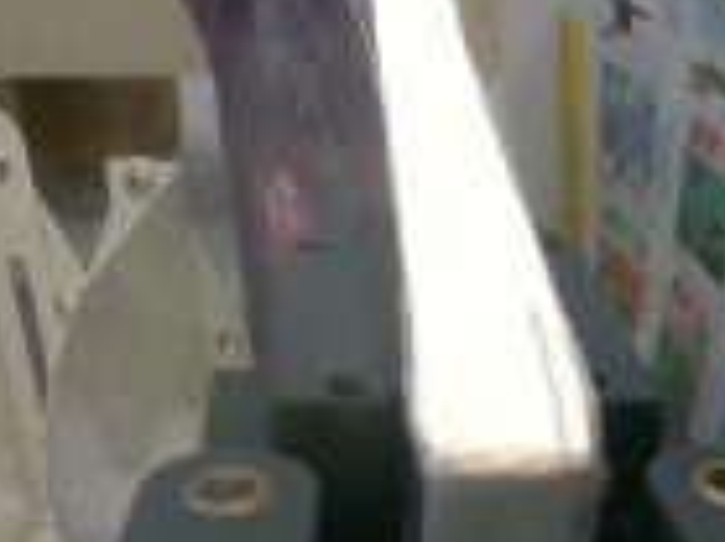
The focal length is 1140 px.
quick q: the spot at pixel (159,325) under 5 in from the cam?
nope
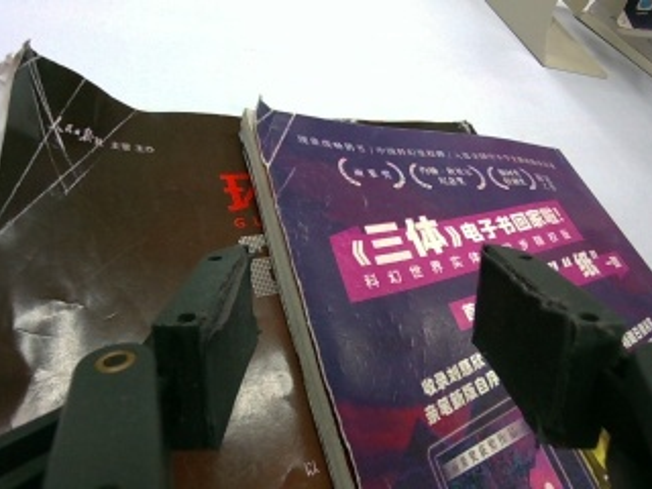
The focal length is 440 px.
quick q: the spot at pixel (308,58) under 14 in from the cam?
yep
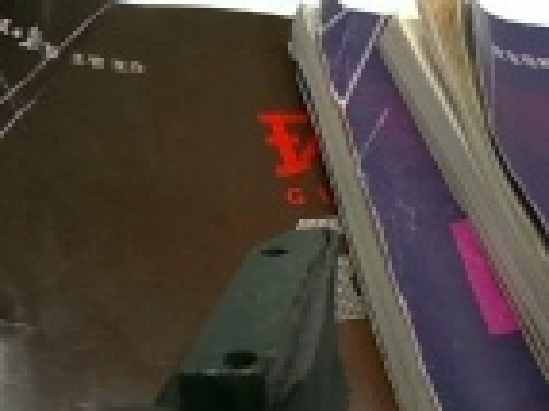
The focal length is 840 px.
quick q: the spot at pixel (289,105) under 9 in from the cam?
yep
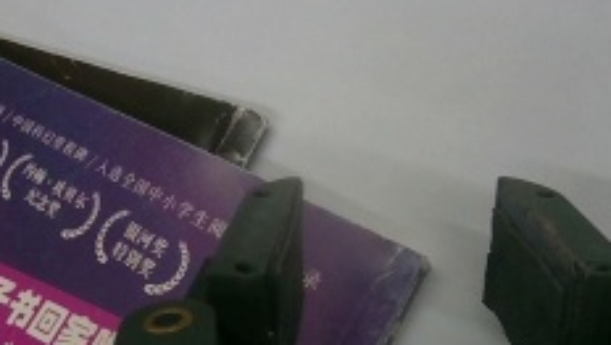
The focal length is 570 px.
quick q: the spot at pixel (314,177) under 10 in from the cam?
yep
